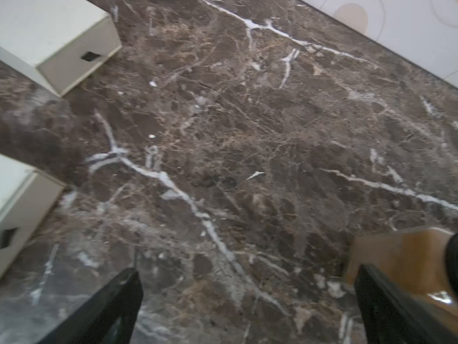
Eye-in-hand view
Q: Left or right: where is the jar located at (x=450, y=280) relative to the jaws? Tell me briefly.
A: The jar located at (x=450, y=280) lies to the gripper's right.
